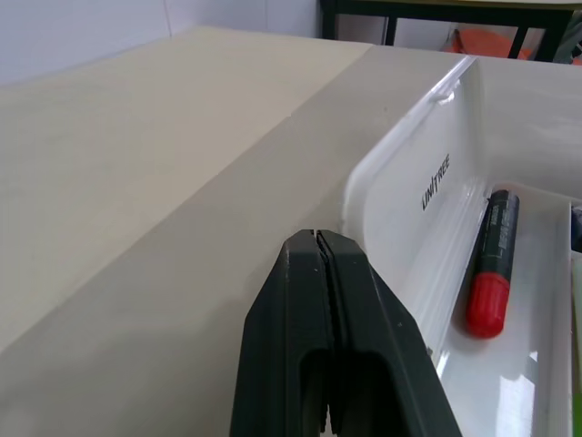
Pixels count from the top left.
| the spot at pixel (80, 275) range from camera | 0.21 m |
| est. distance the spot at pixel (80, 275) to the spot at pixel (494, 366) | 0.22 m |
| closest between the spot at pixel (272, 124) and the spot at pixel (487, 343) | The spot at pixel (487, 343) |
